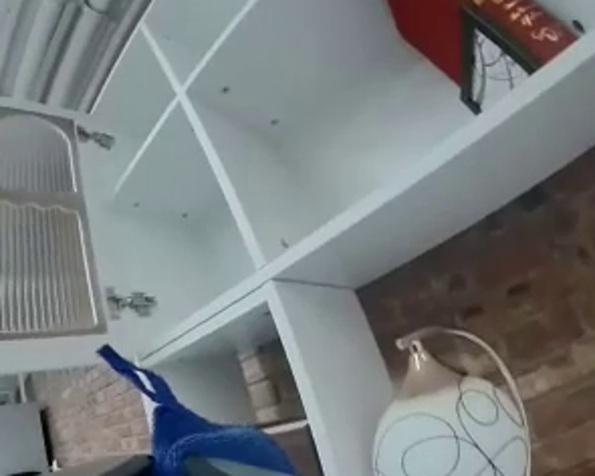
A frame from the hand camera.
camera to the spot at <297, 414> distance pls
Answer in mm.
579 mm
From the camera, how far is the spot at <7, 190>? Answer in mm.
382 mm
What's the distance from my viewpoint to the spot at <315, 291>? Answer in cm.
38.3 cm
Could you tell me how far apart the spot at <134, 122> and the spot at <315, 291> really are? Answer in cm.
67.8 cm
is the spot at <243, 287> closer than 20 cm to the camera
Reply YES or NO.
NO
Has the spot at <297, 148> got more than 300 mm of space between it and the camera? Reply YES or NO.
YES
